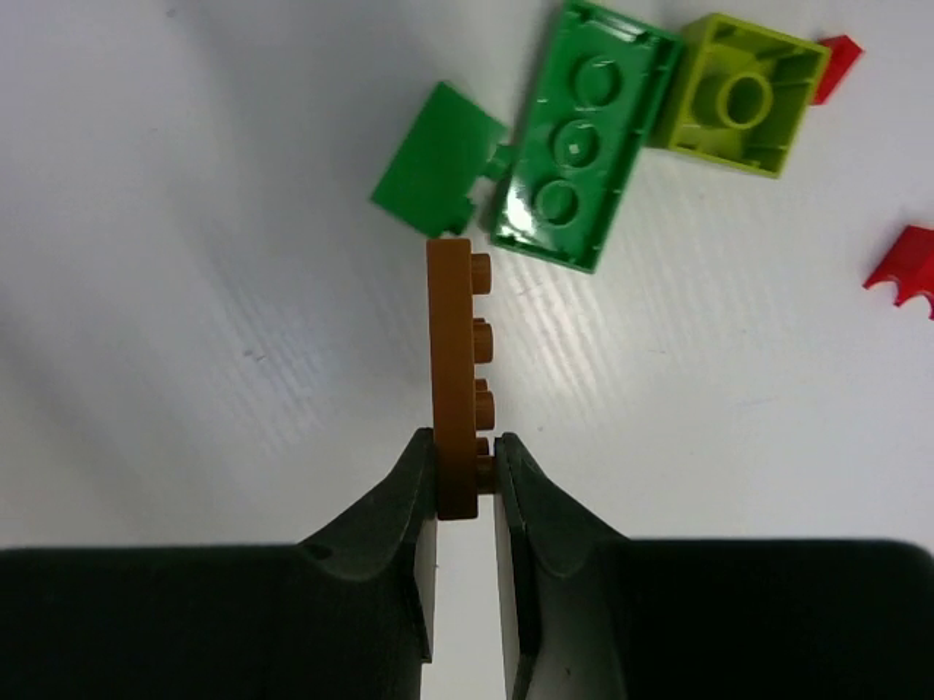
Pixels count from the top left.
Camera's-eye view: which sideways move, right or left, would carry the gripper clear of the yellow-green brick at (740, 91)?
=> Left
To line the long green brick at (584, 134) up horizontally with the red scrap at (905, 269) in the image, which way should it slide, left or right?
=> Right
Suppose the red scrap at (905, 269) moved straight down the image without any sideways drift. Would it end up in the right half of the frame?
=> Yes
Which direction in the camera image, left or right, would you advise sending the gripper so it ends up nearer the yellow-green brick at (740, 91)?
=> Right
